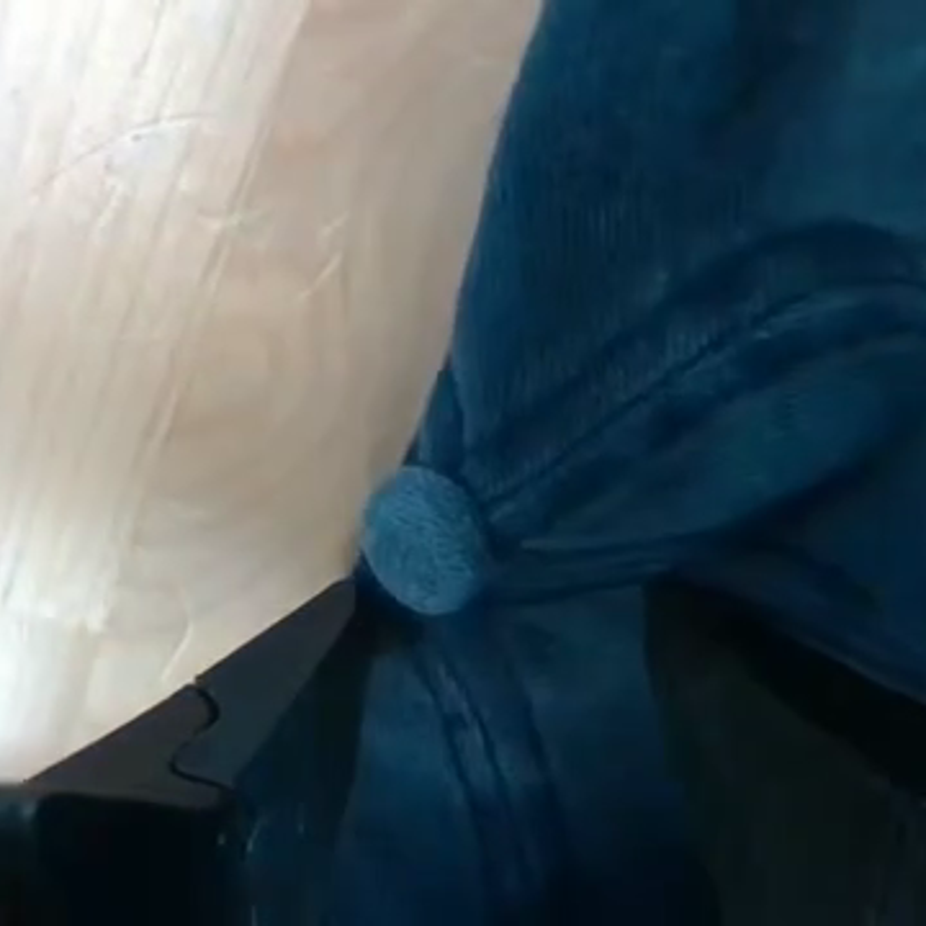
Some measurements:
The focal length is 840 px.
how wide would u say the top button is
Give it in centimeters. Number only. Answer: 1.7
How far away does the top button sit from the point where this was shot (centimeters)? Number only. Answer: 10.0
